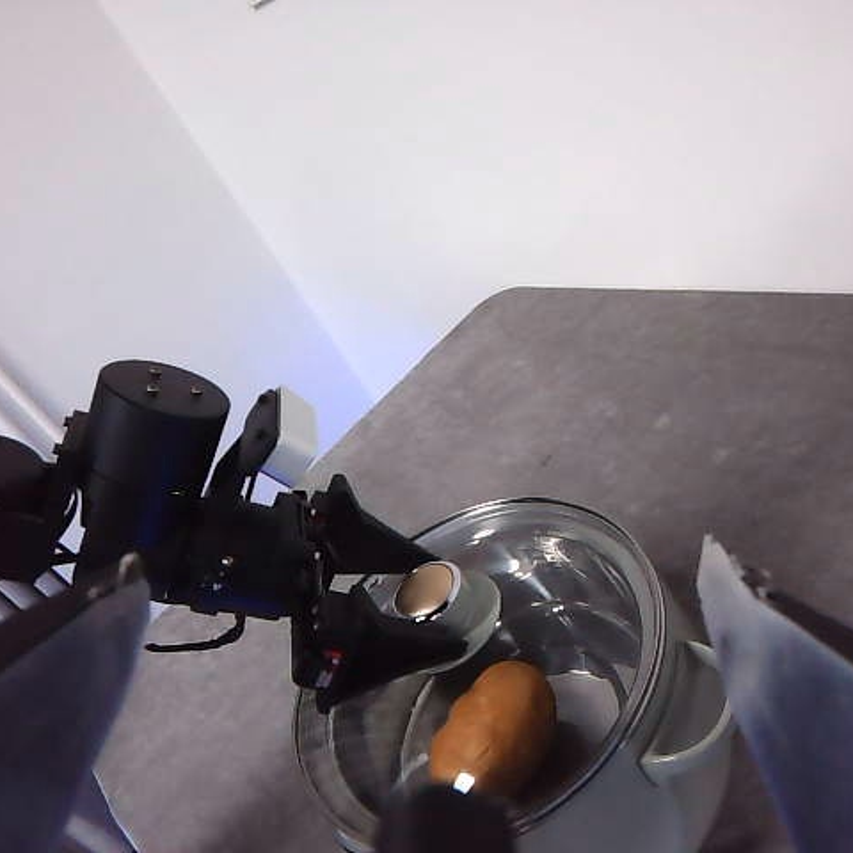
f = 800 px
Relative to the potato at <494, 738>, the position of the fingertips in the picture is higher.
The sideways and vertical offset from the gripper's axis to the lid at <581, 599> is 101 mm to the right and 231 mm down.
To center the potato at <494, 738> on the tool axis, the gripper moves 37 mm to the right and 268 mm down.
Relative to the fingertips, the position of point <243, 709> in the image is lower.
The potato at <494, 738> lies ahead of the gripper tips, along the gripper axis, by 255 mm.
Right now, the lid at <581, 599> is 425 mm from the gripper tips.
